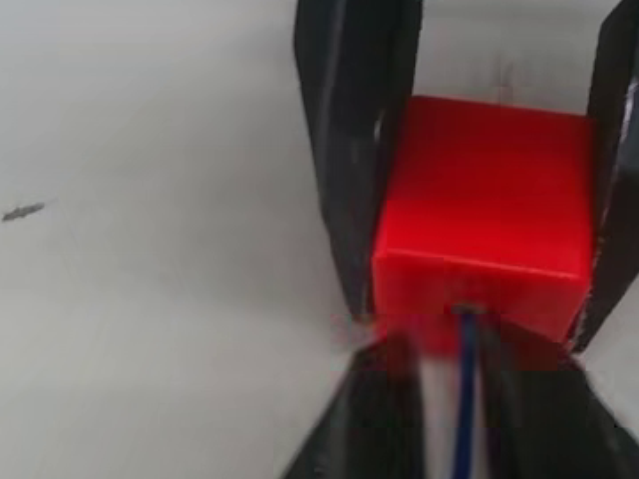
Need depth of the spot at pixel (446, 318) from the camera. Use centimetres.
I'd say 10.1 centimetres.

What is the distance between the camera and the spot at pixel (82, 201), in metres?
Roughly 0.140 metres.

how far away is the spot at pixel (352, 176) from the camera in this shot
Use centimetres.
9.5 centimetres from the camera.

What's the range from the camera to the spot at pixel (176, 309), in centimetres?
Roughly 12.8 centimetres.

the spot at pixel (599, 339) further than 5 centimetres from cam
yes

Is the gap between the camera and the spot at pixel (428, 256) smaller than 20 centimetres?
yes

